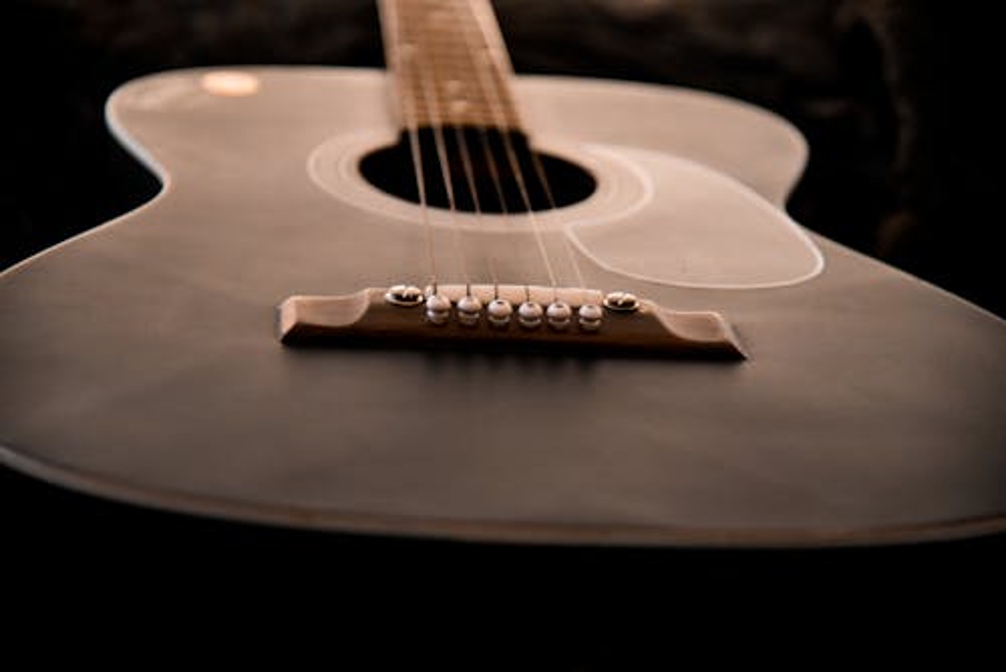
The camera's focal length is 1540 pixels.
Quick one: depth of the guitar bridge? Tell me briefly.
The camera depth at the guitar bridge is 21.9 inches.

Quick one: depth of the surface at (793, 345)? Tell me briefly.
The camera depth at the surface at (793, 345) is 22.5 inches.

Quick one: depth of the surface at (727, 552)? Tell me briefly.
The camera depth at the surface at (727, 552) is 19.1 inches.

